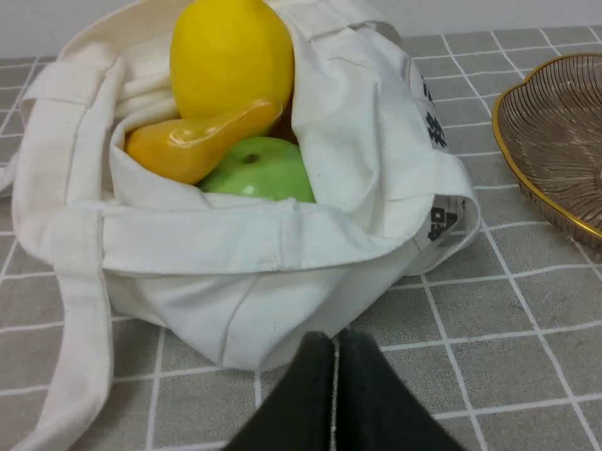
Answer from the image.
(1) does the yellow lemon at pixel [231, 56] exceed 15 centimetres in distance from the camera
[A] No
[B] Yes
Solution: [B] Yes
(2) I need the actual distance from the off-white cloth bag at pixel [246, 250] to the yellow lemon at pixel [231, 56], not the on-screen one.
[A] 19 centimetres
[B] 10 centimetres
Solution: [B] 10 centimetres
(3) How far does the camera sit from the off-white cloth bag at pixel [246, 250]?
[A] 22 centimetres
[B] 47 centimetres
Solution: [A] 22 centimetres
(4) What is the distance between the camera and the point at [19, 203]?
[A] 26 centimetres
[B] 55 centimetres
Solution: [A] 26 centimetres
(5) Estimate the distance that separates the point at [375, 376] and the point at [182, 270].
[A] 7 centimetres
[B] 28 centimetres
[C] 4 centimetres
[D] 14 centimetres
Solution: [D] 14 centimetres
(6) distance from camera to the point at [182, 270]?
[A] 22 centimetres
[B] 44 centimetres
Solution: [A] 22 centimetres
